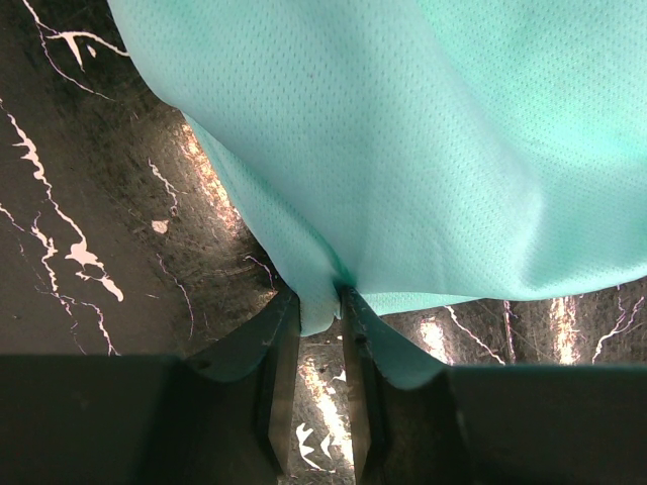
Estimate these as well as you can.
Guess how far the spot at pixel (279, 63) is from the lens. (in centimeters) 10.6
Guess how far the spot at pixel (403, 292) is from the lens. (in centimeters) 15.1
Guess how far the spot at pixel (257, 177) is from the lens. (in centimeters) 12.8
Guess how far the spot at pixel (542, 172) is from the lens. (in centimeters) 12.0
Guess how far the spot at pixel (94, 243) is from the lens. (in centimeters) 13.8
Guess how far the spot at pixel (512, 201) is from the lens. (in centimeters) 12.0
